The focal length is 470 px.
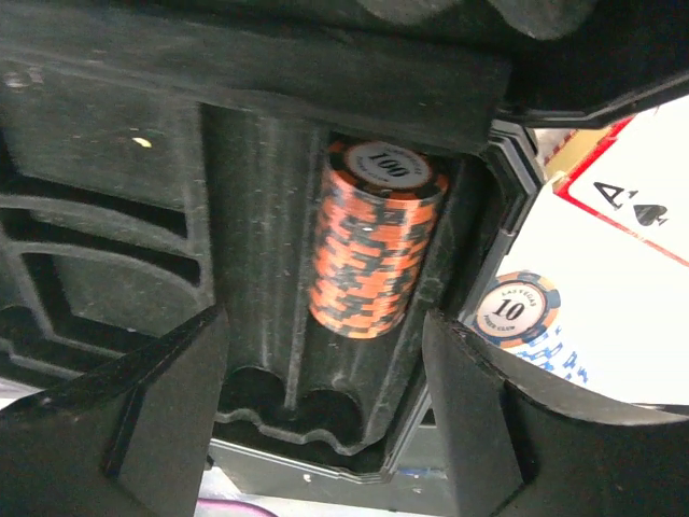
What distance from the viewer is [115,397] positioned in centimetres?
7.5

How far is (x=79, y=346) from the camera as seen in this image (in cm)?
27.1

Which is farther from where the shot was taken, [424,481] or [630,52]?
[424,481]

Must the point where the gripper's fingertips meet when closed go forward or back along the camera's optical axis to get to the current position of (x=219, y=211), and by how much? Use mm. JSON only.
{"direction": "forward", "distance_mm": 42}

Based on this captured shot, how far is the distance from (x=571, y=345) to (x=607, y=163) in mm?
112

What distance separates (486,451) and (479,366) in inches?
0.63

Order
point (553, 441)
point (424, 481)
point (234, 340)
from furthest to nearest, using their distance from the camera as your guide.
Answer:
1. point (424, 481)
2. point (234, 340)
3. point (553, 441)

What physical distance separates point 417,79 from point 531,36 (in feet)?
0.078

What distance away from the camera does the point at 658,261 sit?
171mm

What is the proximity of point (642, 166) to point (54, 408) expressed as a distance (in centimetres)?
16.0

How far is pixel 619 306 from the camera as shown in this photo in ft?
0.670

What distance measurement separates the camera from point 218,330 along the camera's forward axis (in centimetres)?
13.2

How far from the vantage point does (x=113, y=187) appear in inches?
8.17

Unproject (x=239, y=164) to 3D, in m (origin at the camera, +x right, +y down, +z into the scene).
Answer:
(-0.041, -0.036, 0.180)

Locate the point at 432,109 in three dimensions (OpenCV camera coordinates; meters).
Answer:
(0.019, -0.032, 0.101)

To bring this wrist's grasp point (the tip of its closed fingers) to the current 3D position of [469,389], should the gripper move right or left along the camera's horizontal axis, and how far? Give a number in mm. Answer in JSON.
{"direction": "right", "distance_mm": 33}

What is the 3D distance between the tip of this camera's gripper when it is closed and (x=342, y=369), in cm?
11.8

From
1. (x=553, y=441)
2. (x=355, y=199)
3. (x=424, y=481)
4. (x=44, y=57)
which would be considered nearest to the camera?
(x=553, y=441)

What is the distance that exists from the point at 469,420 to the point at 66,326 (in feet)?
0.860

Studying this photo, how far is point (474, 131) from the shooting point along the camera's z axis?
10.2cm

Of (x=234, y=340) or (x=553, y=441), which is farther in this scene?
(x=234, y=340)

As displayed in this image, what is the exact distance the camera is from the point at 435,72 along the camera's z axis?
0.098 m

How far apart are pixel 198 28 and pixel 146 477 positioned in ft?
0.307

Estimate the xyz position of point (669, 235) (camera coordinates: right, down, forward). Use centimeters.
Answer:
(10.7, -0.8, 15.5)

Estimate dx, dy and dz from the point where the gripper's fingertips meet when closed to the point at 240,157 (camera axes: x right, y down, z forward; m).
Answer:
(-0.033, -0.057, 0.029)

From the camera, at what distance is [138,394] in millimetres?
80
